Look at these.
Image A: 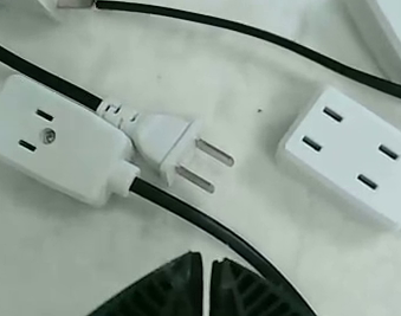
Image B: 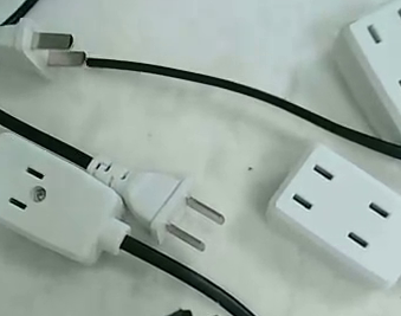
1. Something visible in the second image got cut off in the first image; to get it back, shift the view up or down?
Up.
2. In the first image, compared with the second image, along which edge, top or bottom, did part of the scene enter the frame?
Bottom.
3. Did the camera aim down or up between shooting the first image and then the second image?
Up.
